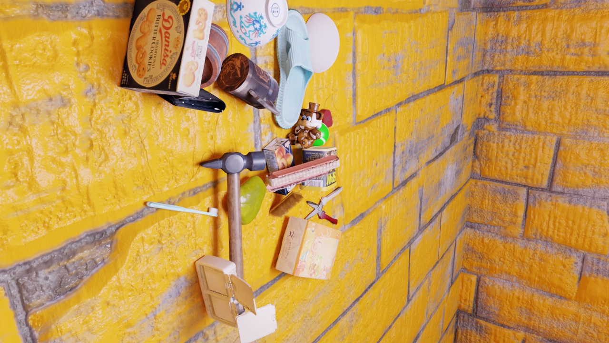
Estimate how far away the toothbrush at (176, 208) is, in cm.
84.2
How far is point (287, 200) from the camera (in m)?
1.064
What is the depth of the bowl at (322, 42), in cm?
112.2
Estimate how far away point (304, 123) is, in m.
1.045
